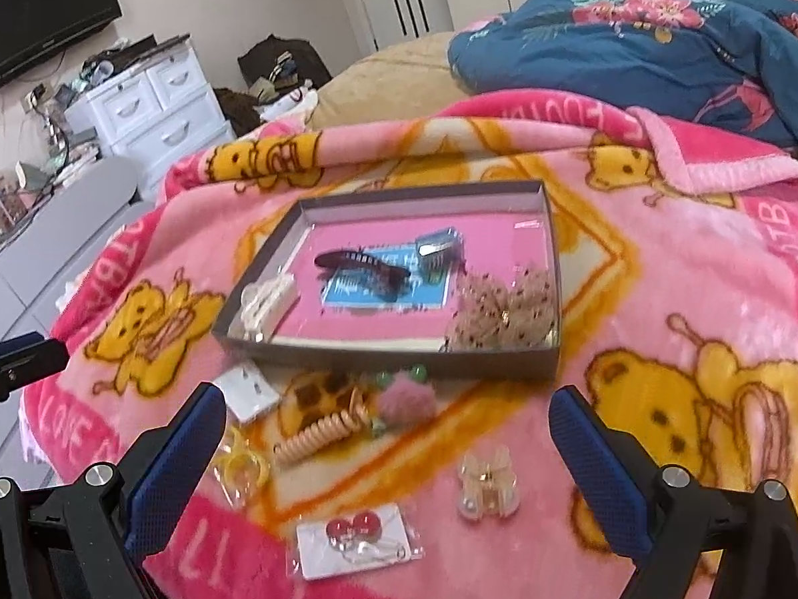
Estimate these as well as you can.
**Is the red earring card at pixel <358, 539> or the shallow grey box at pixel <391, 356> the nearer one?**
The closer one is the red earring card.

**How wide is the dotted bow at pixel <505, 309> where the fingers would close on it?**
My estimate is 79 millimeters.

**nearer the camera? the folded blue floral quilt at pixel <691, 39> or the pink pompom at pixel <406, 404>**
The closer one is the pink pompom.

